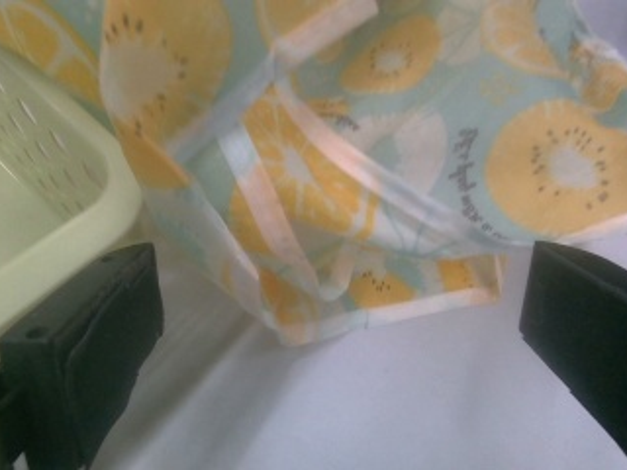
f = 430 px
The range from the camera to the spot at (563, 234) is 13.6 cm.
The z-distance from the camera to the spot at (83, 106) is 10.2 cm.
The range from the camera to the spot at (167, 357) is 15.6 cm.
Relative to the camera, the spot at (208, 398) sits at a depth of 15.2 cm.
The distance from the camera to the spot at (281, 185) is 11.2 cm.
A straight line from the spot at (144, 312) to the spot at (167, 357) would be 8.3 cm long.
